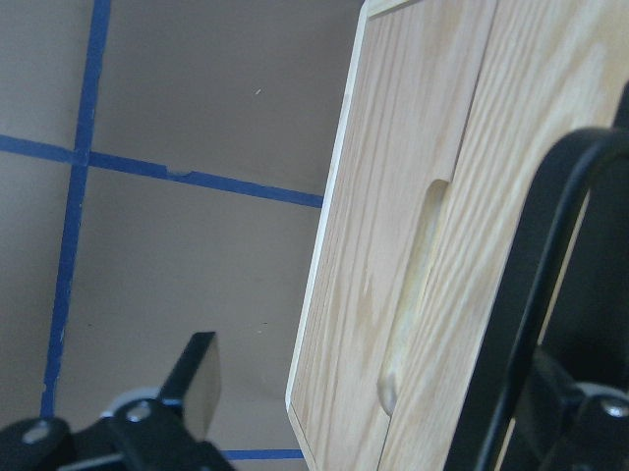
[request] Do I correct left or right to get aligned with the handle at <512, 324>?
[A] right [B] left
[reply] A
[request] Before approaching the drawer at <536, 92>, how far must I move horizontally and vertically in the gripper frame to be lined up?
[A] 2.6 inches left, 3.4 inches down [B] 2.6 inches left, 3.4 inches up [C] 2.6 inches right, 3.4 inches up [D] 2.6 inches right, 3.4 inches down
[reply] C
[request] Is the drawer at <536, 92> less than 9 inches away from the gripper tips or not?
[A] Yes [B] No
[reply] A
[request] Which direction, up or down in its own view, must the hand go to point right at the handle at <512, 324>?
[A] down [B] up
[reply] B
